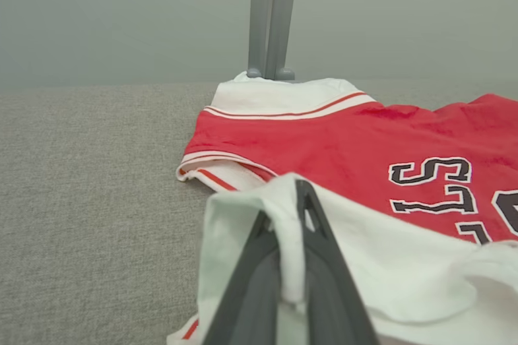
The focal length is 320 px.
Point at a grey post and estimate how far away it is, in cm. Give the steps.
Location: (269, 12)
Edge pixels: (250, 10), (292, 13)
Size in the image = √((292 − 250)² + (13 − 10)²) = 42 px
Physical size ≈ 7.8 cm
Depth = focal length × physical size ÷ size in the image = 320 × 7.8 ÷ 42 = 59.4 cm
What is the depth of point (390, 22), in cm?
65.2
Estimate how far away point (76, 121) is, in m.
0.256
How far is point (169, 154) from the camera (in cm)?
23.3
